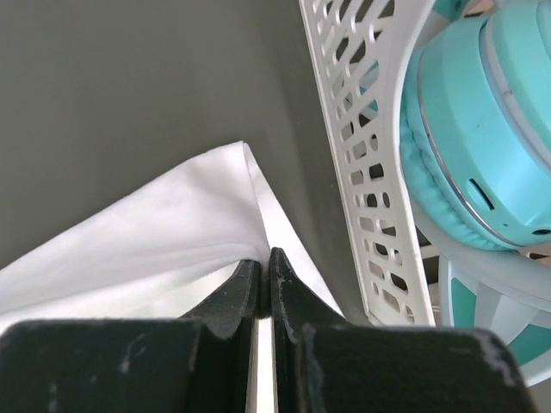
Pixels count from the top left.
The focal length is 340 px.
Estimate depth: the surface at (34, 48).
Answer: 19.4 cm
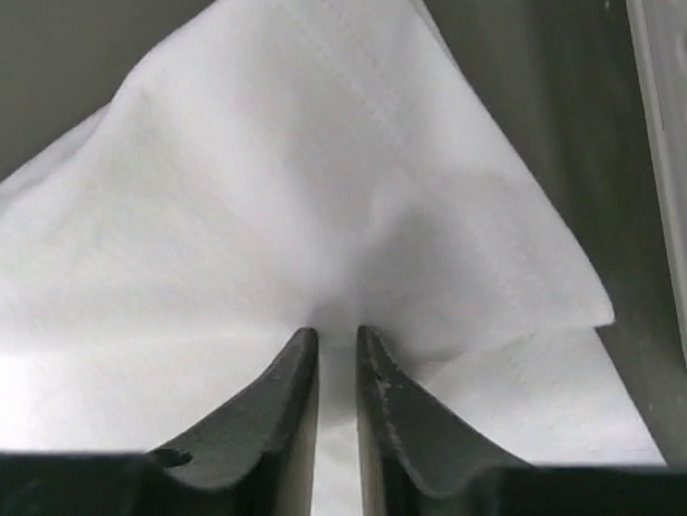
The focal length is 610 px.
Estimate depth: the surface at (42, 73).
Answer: 14.6 cm
